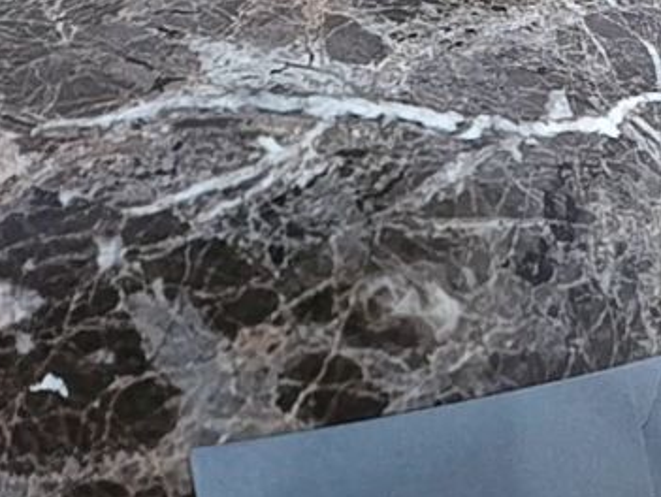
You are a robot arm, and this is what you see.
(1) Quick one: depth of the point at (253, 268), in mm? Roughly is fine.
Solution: 117mm.
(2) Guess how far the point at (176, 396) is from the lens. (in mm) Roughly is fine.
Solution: 102mm.
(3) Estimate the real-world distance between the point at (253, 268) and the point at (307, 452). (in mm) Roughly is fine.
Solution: 34mm.
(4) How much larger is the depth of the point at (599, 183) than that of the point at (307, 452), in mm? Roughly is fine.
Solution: 53mm.
